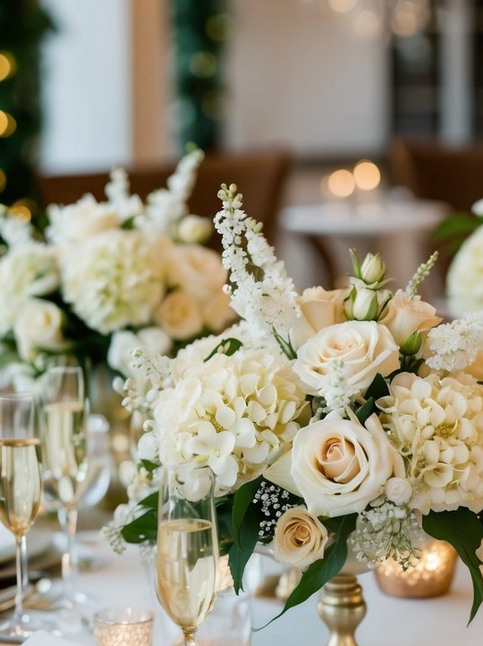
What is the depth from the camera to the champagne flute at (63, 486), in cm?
143.2
